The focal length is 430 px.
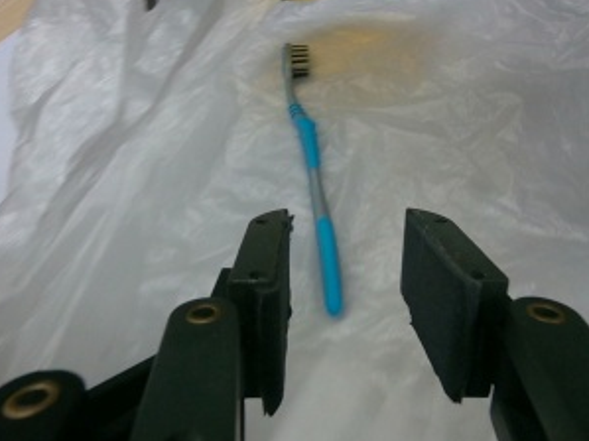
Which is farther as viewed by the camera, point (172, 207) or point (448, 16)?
point (448, 16)

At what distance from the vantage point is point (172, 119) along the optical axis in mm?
272

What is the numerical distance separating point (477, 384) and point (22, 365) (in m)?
0.210

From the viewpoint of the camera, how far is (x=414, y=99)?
0.836ft

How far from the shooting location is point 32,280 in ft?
0.751

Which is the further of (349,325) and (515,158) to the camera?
(515,158)

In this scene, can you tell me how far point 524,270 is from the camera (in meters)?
0.201

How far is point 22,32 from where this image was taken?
0.761ft

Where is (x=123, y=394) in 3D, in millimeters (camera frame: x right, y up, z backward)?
(-26, -27, -67)

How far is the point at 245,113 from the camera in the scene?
0.876ft

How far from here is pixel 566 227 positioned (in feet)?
0.685

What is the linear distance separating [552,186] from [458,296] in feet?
0.604

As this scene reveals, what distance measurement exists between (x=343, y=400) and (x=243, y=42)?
24.0cm

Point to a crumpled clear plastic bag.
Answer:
(536,126)

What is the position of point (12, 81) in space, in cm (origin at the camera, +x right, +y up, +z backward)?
(-14.7, 7.3, -22.8)

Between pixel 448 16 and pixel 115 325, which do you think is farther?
pixel 448 16

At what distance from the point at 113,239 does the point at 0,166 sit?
10.1cm

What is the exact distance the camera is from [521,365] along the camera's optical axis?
61mm
